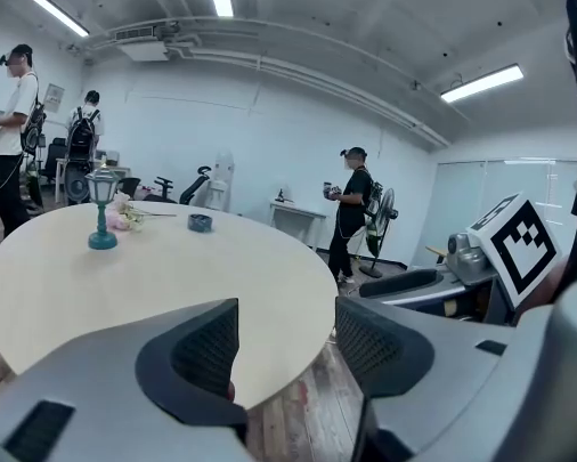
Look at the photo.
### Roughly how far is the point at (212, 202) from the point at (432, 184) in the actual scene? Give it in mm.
4483 mm

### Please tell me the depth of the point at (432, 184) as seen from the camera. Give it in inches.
122 in

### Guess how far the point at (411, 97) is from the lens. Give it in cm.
240 cm

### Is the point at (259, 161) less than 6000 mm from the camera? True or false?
true

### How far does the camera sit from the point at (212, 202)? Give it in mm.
2572 mm

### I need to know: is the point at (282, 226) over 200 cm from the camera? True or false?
true

